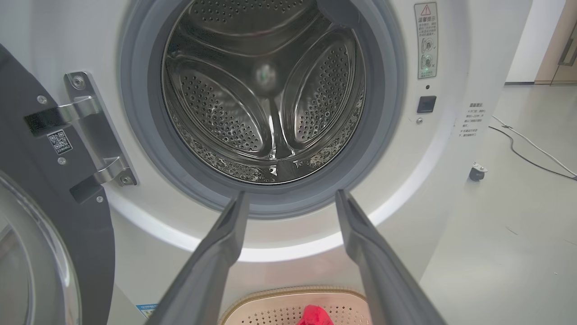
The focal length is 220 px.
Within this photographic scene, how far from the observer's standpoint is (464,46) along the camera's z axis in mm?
220

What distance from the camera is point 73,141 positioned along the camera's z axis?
0.19 metres

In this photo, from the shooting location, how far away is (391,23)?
0.21 m

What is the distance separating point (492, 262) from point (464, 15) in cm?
65.8

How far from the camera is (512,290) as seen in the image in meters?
0.51

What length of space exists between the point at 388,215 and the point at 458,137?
0.13 metres

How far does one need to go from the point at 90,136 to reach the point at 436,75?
0.37 m

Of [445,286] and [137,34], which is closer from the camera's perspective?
[137,34]

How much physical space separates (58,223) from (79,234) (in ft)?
0.07

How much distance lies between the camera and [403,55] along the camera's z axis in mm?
227

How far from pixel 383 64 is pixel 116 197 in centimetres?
34.0

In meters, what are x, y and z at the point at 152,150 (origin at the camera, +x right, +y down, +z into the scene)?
(-0.153, -0.025, 0.247)

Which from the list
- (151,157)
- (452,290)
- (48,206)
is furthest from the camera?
(452,290)

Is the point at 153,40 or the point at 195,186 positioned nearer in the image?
the point at 153,40

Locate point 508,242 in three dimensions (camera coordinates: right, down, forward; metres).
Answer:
(0.673, 0.213, 0.645)

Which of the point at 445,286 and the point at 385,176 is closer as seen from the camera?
the point at 385,176

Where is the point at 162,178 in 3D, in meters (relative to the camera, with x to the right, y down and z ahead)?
(-0.152, 0.008, 0.266)

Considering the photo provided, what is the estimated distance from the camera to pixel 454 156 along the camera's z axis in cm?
27.5

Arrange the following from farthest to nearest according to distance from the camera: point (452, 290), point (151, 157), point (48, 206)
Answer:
point (452, 290)
point (151, 157)
point (48, 206)

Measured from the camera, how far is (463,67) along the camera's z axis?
0.23 metres

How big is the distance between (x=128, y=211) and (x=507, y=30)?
46.9 cm

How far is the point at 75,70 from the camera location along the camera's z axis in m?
0.19

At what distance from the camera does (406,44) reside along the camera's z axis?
8.72 inches
